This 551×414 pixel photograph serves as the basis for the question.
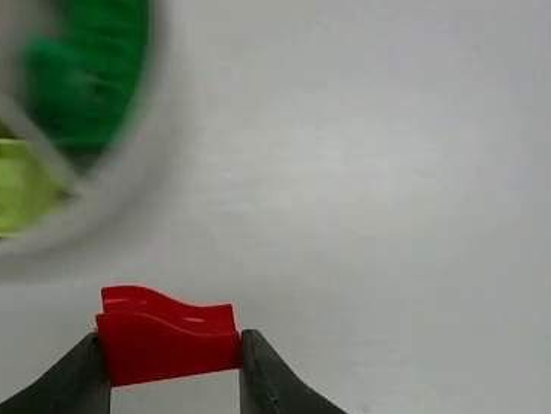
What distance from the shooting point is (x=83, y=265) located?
0.267 m

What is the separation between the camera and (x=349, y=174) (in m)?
0.279

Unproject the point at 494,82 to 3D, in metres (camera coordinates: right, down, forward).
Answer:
(0.096, -0.055, 0.286)

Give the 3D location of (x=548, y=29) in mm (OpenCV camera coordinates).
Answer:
(120, -78, 289)

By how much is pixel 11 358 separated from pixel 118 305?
0.164 meters

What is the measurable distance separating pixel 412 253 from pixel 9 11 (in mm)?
193

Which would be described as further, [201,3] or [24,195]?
[201,3]

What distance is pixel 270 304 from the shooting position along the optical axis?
27.3 cm

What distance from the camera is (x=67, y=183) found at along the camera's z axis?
0.579 feet

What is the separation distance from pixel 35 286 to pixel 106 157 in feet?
0.305

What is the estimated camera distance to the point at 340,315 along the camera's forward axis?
0.275 metres

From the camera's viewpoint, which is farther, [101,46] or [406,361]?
[406,361]

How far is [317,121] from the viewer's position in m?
0.279

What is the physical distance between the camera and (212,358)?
5.44 inches

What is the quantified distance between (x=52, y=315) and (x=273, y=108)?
0.459ft

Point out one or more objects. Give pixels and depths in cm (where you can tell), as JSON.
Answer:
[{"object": "round white dish", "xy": [107, 212]}, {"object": "small red lego", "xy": [169, 339], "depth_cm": 13.4}]

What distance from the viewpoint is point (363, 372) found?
0.274m

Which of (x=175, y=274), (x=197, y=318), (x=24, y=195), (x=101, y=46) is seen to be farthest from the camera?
(x=175, y=274)
